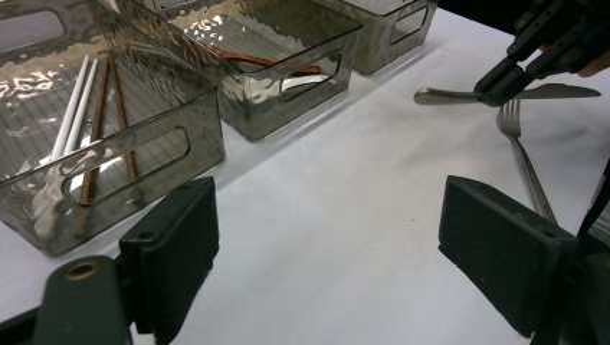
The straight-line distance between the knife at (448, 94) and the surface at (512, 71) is 57 mm.
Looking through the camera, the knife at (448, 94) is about 290 mm away.
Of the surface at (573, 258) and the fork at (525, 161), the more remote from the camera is the fork at (525, 161).
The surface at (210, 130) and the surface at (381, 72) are 255 mm apart.
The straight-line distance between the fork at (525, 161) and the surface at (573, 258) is 301 mm.
